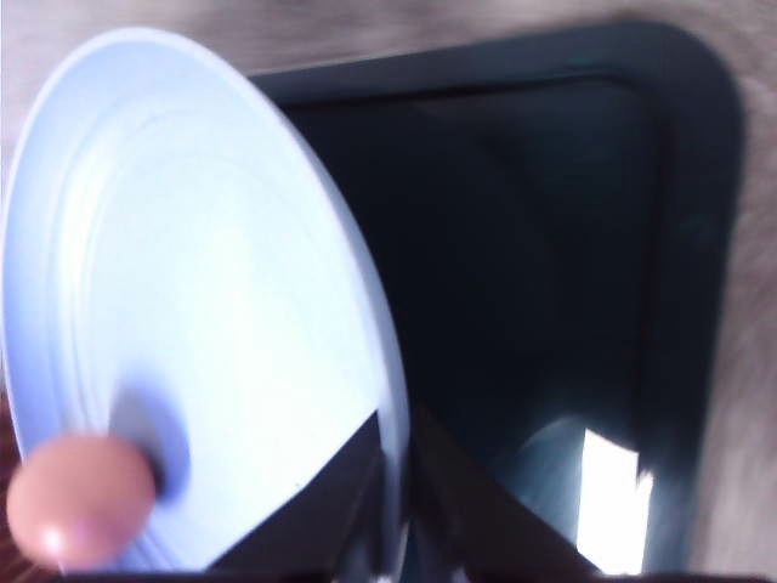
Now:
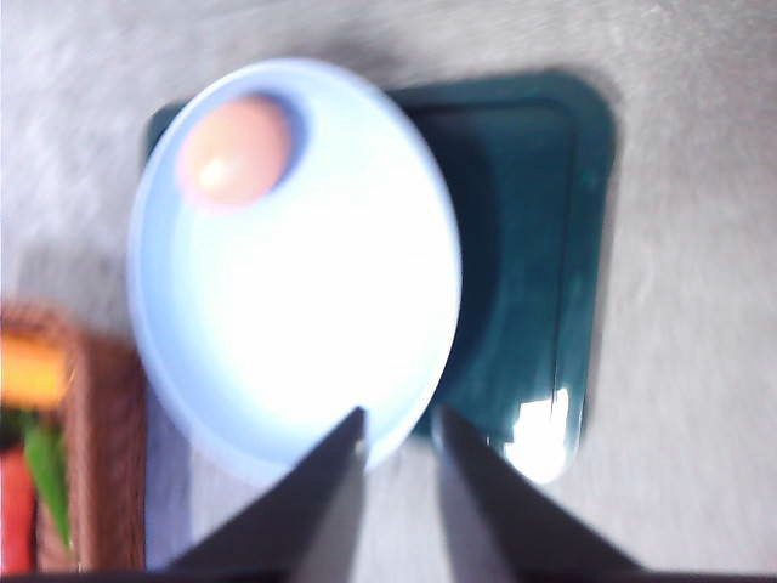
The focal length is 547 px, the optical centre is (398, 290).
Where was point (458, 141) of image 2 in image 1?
[460, 147]
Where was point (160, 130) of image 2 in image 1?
hidden
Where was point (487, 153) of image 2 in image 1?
[508, 168]
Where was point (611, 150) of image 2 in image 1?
[743, 168]
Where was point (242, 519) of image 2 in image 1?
on the gripper
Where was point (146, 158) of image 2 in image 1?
hidden
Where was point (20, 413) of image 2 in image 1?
out of view
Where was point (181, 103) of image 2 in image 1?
hidden
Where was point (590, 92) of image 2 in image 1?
[703, 57]
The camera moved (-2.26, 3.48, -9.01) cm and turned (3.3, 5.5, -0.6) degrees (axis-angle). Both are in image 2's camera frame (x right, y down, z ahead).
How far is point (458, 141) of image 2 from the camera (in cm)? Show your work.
Same point in image 1: (460, 147)
Lens distortion: small
Corrected for the turn = (460, 147) rotated by (-3.3, -5.5, 0.6) degrees = (408, 181)
Parallax in x = 408 - 458 = -50 px
Pixels from centre = 408 - 398 = 10 px
Depth = (focal length * move right - pixels from centre * move ahead) / parallax = (547 * (-2.26) - 10 * (-9.01)) / (-50) = (-1236.22 - (-90.1)) / (-50) = -1146.12 / (-50) = 22.9 cm
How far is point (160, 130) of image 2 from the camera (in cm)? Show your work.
Same point in image 1: hidden, so can't triangulate
Estimated depth ≈ 32.0 cm
